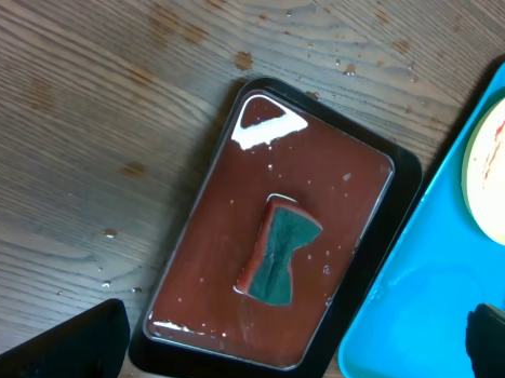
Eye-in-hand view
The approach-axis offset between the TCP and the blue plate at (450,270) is 26.2 cm.
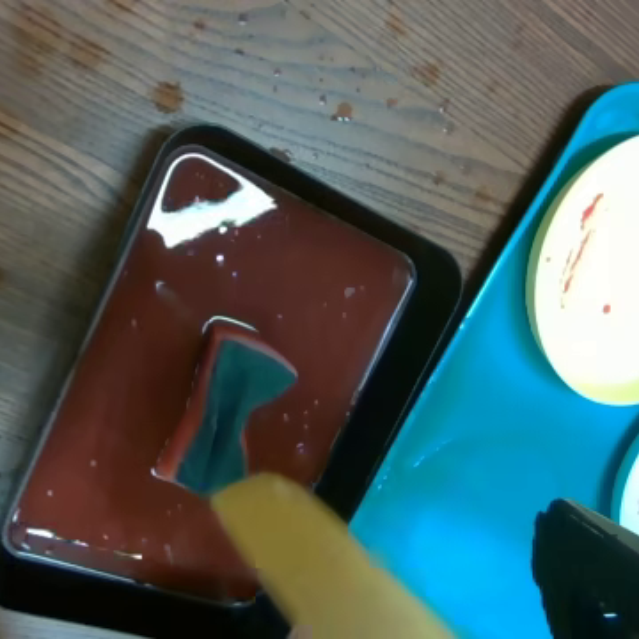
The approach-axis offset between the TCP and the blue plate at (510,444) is 26.3 cm.
